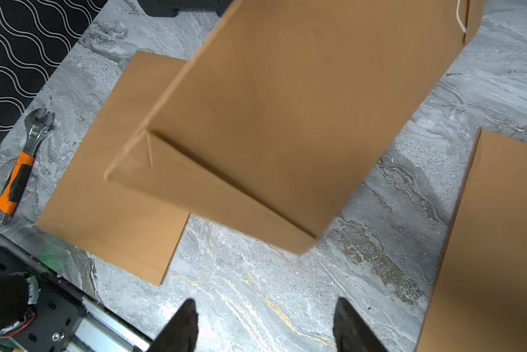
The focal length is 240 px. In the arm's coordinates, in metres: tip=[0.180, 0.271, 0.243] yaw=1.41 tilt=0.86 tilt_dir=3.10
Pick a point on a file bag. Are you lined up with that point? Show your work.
File bag: pixel (287, 111)
Where the gripper would land if lowered vertically: (291, 292)
Gap right in the image ≈ 0.008 m
Gap up in the image ≈ 0.109 m
Image right, in the arm's axes = (cos(yaw), sin(yaw)) = (cos(1.41), sin(1.41)) = (0.160, 0.987)
Image up, in the arm's axes = (-sin(yaw), cos(yaw)) = (-0.987, 0.160)
Move = gap right × image right + gap up × image up = 0.008 × (0.160, 0.987) + 0.109 × (-0.987, 0.160) = (-0.106, 0.025) m
New position = tip + move = (0.180, 0.271) + (-0.106, 0.025) = (0.074, 0.296) m
Length of the move = √((-0.106)² + 0.025²) = 0.109 m
Lined up (within 0.02 m)? 0.109 ≥ 0.02, so no
